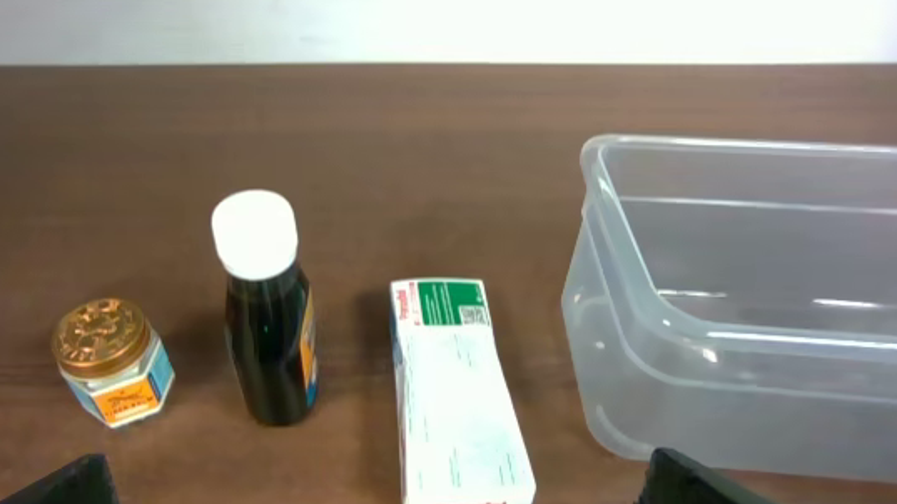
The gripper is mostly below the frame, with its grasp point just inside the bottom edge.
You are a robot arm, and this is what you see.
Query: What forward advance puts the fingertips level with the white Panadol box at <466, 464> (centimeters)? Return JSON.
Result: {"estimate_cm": 9.6}
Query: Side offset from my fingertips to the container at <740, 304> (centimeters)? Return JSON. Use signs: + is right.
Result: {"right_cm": 21.3}
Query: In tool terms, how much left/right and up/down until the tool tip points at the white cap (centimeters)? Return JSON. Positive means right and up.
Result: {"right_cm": -4.7, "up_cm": 0.7}
